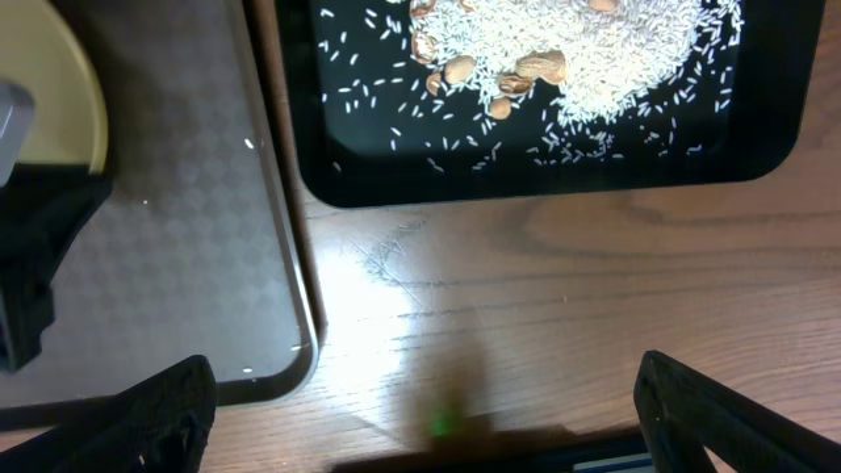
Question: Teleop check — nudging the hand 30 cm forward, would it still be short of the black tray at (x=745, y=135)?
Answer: No.

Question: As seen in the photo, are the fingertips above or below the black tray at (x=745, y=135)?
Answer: Below.

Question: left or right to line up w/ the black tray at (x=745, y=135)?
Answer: Right.

